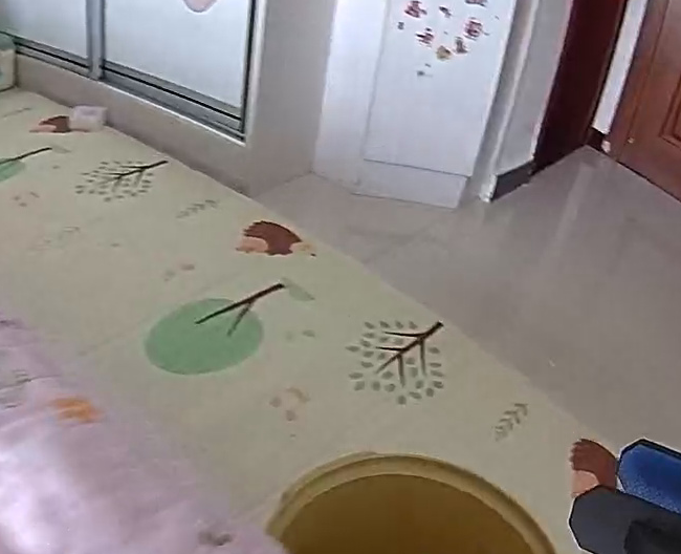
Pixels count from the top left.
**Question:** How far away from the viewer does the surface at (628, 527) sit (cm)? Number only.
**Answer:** 15.2

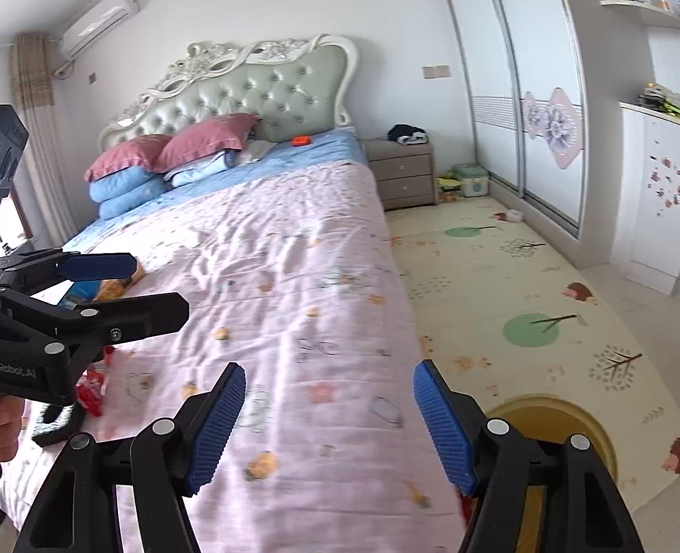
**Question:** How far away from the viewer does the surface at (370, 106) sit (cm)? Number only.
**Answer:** 189.4

